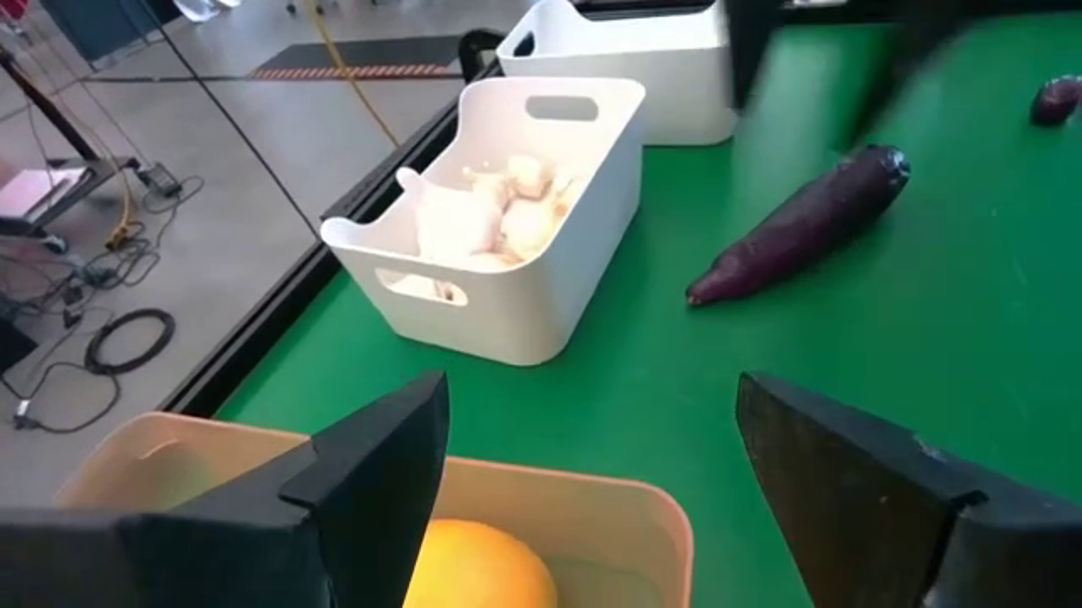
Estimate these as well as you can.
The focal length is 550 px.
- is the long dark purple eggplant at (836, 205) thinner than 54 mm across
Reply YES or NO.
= YES
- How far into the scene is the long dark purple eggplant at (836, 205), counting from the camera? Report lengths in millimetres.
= 315
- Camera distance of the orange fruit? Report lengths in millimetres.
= 192
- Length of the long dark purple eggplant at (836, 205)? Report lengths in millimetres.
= 153
